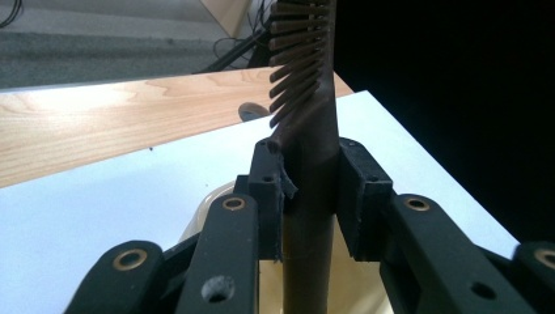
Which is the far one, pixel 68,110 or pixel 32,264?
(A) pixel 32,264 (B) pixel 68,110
(B) pixel 68,110

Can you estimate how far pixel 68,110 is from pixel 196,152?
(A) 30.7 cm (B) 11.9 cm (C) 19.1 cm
(B) 11.9 cm

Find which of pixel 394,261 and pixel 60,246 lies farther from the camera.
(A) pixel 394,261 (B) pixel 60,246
(B) pixel 60,246

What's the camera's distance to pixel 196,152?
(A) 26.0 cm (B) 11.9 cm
(A) 26.0 cm

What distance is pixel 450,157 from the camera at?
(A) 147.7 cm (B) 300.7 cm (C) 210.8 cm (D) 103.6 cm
(D) 103.6 cm

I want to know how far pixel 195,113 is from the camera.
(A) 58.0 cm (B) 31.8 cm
(B) 31.8 cm

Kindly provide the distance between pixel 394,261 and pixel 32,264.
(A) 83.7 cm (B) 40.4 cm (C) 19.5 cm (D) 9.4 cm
(C) 19.5 cm

